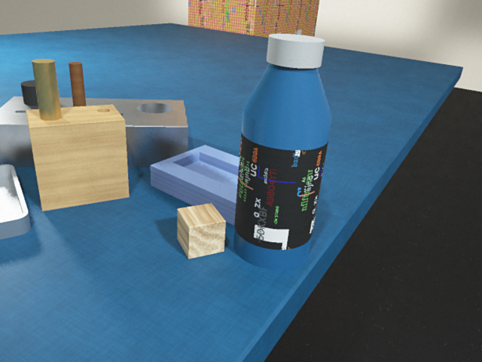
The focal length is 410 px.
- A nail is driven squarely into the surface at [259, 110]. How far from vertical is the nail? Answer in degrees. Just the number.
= 64
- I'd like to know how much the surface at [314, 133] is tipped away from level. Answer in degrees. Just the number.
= 90
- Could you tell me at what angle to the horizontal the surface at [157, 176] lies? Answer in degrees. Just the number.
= 90
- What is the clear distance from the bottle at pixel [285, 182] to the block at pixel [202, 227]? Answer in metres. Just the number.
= 0.008
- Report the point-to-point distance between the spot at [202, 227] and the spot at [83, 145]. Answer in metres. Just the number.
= 0.109
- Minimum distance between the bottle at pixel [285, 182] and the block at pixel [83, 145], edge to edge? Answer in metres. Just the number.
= 0.096
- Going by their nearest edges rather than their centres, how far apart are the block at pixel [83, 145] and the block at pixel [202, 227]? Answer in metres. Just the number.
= 0.070
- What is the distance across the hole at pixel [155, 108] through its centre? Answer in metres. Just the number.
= 0.035
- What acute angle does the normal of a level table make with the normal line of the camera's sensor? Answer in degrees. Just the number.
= 64
